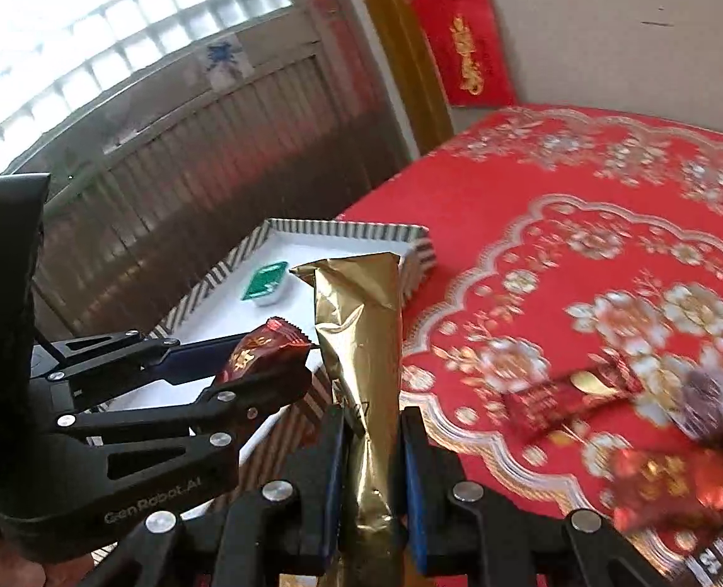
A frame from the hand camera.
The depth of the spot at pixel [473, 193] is 41 centimetres.
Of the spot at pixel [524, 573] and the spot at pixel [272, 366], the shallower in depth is the spot at pixel [524, 573].
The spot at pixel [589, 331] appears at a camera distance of 23 centimetres.
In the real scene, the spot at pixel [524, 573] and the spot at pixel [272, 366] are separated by 14 centimetres, point to point.
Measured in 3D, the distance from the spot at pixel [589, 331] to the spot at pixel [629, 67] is 49 centimetres.
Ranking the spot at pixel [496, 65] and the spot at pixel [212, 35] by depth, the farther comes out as the spot at pixel [496, 65].
